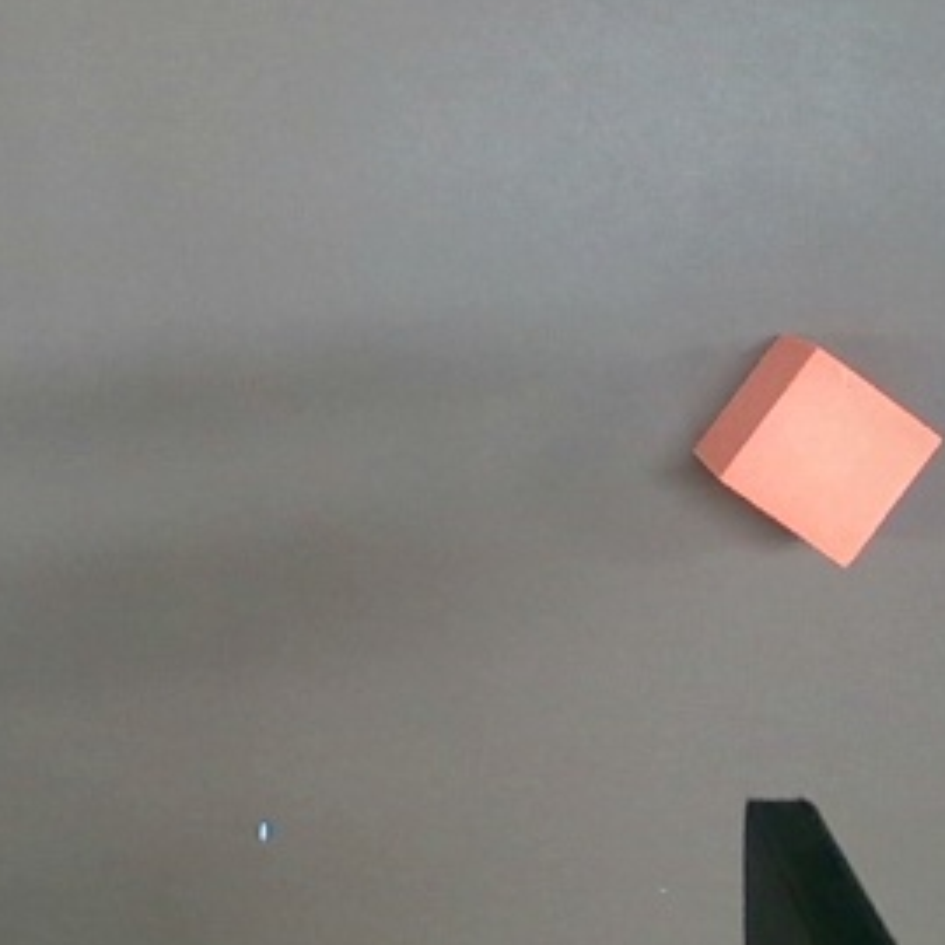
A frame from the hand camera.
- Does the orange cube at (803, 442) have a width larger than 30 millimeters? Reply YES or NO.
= YES.
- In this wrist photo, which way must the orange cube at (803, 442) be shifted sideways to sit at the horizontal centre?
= left
